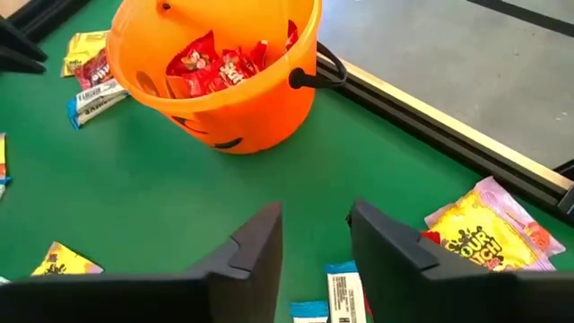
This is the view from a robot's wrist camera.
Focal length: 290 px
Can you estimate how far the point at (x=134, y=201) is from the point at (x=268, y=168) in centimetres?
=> It's about 15.9 centimetres.
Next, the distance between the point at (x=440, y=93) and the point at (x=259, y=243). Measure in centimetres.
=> I'd say 141.0 centimetres.
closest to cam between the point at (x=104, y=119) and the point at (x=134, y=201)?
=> The point at (x=134, y=201), I think.
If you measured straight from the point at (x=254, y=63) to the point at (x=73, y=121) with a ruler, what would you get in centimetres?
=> Straight line: 26.0 centimetres.
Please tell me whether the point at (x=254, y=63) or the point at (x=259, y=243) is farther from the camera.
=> The farther one is the point at (x=254, y=63).
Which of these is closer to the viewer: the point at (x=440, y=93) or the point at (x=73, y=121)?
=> The point at (x=73, y=121) is closer.
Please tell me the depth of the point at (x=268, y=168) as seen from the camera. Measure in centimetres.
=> Depth: 32.0 centimetres.
